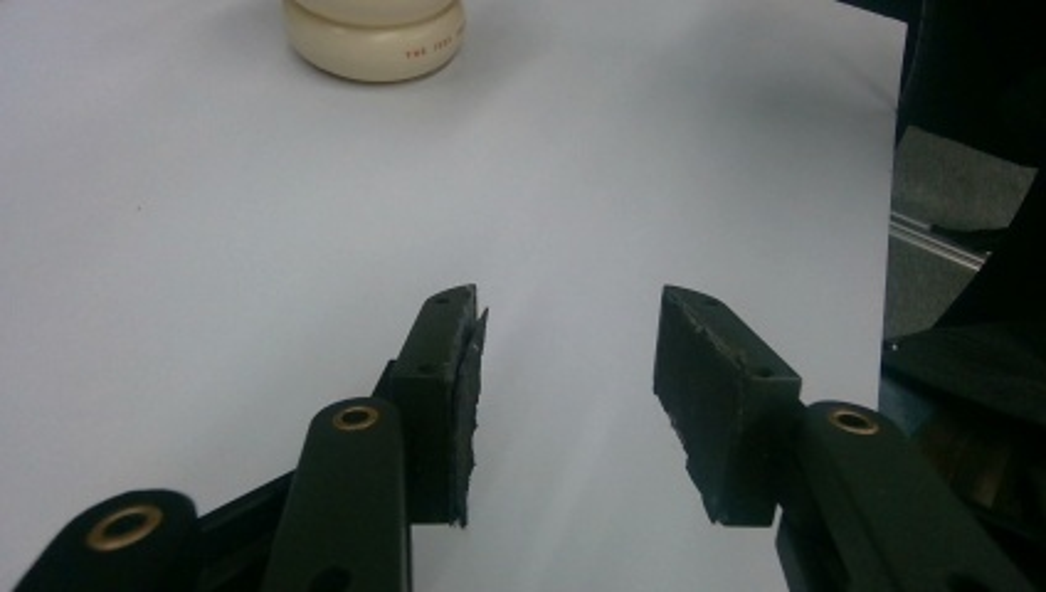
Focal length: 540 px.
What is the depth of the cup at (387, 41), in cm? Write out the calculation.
True size ≈ 9.2 cm
Edges: (289, 41), (460, 41)
Size in the image = 460 − 289 = 171 px
Distance = focal length × true size / size in the image = 540 × 9.2 / 171 = 29.1 cm
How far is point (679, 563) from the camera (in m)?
0.172
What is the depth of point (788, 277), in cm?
25.1
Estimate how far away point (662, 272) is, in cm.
24.2
